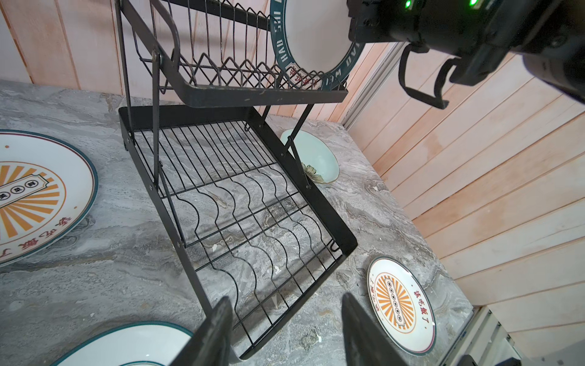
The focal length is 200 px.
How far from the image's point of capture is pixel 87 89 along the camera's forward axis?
0.440m

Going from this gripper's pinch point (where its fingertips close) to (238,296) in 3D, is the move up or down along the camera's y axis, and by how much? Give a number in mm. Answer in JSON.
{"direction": "down", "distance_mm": 107}

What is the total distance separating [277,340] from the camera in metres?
0.312

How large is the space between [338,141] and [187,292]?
651 mm

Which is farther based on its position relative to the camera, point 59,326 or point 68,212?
point 68,212

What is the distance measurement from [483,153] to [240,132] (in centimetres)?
67.7

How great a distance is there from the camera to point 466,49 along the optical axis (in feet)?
0.494

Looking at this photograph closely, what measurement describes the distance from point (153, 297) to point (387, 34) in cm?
41.2

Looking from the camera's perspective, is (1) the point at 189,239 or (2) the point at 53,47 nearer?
(1) the point at 189,239

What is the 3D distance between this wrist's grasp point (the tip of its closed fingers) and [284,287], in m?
0.292

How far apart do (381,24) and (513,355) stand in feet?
2.596

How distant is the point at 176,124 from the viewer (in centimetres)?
43.3

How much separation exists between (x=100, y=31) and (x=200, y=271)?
18.07 inches

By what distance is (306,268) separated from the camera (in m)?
0.403

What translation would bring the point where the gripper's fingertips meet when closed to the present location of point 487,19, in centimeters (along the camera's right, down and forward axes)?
(13.5, -15.6, 4.3)

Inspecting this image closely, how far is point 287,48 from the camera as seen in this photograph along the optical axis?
0.378m

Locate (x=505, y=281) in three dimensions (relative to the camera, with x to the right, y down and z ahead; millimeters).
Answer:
(596, 233, 554)

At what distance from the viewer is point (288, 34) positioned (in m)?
0.369

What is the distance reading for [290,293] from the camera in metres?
0.361

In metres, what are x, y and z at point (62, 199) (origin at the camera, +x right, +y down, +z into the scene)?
(-0.322, 0.014, 0.294)

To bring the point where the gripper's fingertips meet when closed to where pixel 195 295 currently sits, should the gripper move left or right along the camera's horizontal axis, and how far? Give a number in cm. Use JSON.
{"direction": "left", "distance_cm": 13.3}

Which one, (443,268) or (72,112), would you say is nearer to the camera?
(72,112)

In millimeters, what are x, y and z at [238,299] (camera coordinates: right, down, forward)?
(-76, 162, 320)

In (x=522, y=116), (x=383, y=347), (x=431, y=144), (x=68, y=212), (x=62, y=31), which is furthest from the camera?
(x=431, y=144)

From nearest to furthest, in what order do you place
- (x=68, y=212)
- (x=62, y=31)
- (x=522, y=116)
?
(x=68, y=212)
(x=62, y=31)
(x=522, y=116)

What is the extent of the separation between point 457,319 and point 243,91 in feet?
2.244

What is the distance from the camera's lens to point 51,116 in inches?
14.07
